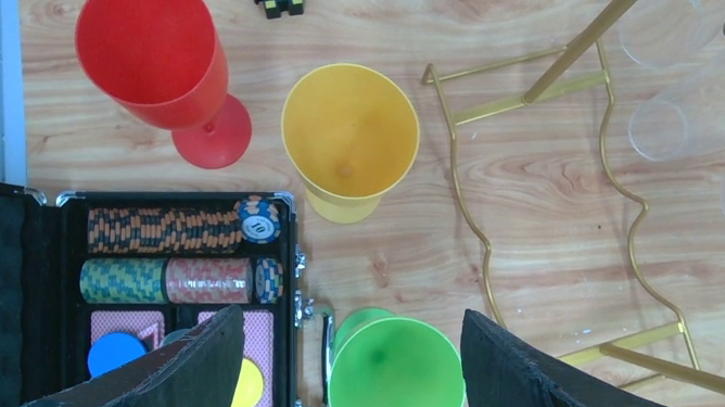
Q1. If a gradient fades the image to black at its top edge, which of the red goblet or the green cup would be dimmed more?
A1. The red goblet.

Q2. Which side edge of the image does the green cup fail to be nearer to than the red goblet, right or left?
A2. Left.

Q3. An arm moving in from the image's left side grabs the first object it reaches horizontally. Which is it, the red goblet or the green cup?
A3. The red goblet.

